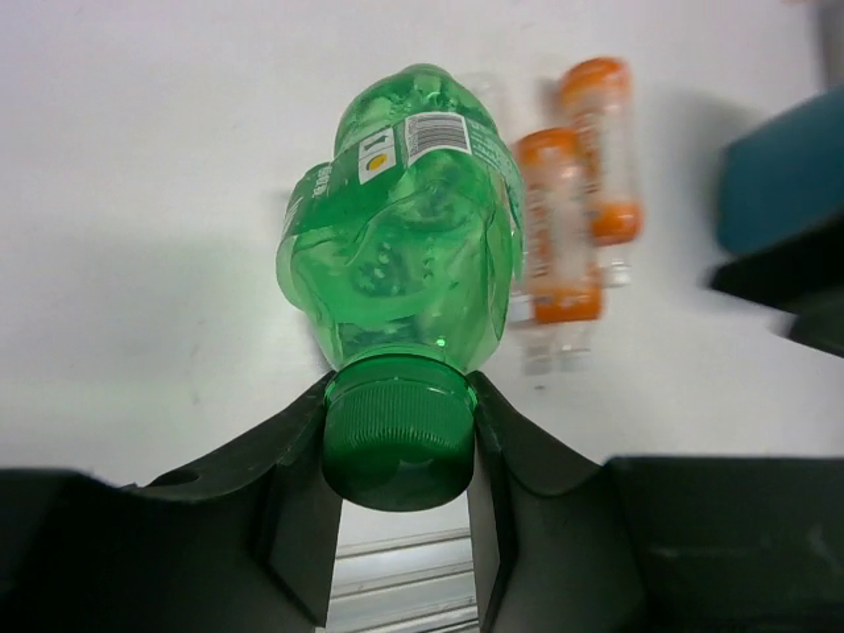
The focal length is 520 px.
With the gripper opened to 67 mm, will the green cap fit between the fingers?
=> yes
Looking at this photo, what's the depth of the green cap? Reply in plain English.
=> Along the camera's viewing axis, the green cap is 99 mm out.
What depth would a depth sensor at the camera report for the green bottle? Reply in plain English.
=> The camera sees the green bottle at a depth of 119 mm.
